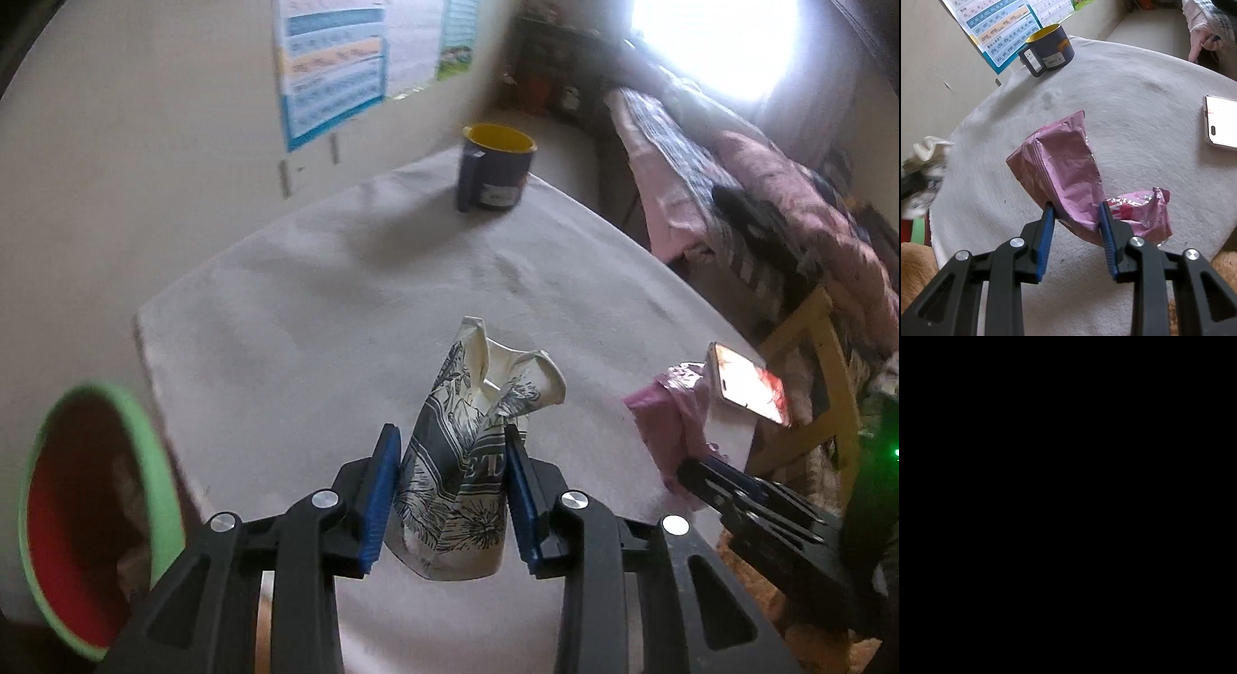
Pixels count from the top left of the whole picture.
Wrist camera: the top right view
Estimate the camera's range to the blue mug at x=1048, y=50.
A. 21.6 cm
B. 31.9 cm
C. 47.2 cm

B. 31.9 cm

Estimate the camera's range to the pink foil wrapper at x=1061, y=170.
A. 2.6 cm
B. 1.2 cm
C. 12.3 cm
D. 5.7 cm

C. 12.3 cm

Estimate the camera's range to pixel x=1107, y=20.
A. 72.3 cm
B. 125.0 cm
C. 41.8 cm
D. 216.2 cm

B. 125.0 cm

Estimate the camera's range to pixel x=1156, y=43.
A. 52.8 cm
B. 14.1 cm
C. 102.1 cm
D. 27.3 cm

C. 102.1 cm

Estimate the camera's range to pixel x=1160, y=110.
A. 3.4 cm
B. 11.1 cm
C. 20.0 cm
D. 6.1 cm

C. 20.0 cm

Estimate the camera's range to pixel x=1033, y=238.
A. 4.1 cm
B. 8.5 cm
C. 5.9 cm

B. 8.5 cm

